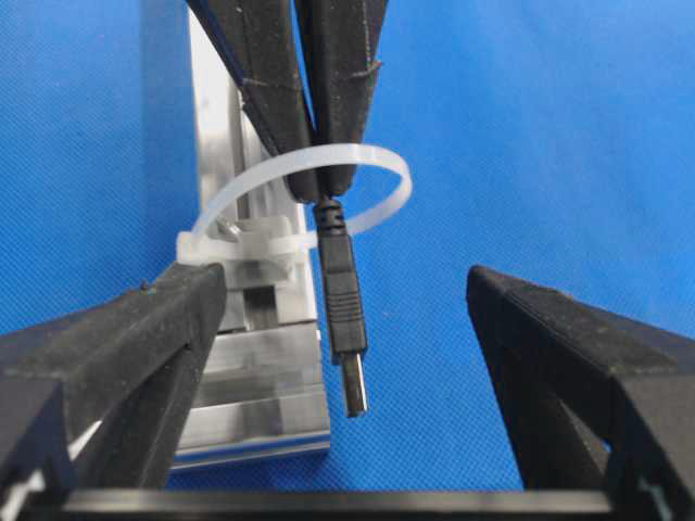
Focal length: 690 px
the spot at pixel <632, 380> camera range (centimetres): 8.2
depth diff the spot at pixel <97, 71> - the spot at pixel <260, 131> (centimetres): 9.0
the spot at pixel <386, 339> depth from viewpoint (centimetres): 20.0
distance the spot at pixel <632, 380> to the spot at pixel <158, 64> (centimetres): 20.4
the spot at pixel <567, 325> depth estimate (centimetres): 10.4
